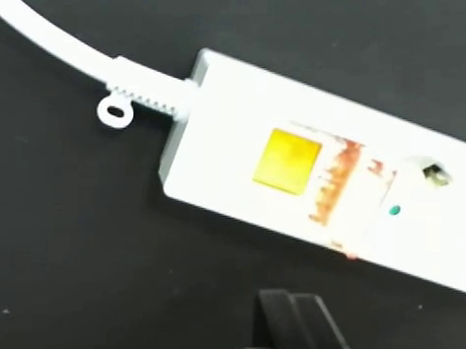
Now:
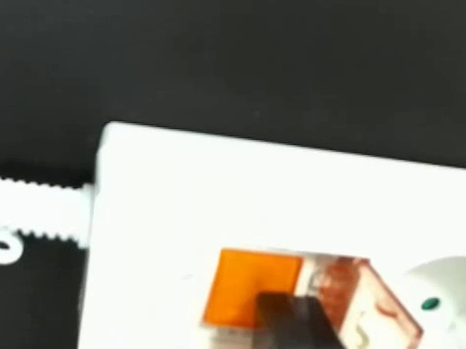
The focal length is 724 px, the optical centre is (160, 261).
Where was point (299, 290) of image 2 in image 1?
[315, 170]
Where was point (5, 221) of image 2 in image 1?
[130, 90]
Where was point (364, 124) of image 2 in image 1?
[373, 85]
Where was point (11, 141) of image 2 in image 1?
[144, 39]
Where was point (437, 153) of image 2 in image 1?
[414, 118]
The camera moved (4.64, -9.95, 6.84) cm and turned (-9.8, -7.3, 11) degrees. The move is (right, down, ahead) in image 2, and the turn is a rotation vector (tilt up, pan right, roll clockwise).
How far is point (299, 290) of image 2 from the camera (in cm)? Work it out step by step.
Match in image 1: (315, 170)
Lens distortion: small
Corrected for the turn = (315, 170) rotated by (9.8, 7.3, -11) degrees = (388, -5)
Parallax in y = -5 - 290 = -295 px
Pixels from centre = -5 - 261 = -266 px
Depth = (focal length · move down - pixels from centre · move ahead) / parallax = (724 · (-9.95) - (-266) · 6.84) / (-295) = (-7203.8 - (-1819.44)) / (-295) = -5384.36 / (-295) = 18.3 cm
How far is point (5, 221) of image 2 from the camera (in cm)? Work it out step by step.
Match in image 1: (130, 90)
Lens distortion: small
Corrected for the turn = (130, 90) rotated by (9.8, 7.3, -11) degrees = (177, -46)
Parallax in y = -46 - 221 = -267 px
Pixels from centre = -46 - 261 = -307 px
Depth = (focal length · move down - pixels from centre · move ahead) / parallax = (724 · (-9.95) - (-307) · 6.84) / (-267) = (-7203.8 - (-2099.88)) / (-267) = -5103.92 / (-267) = 19.1 cm
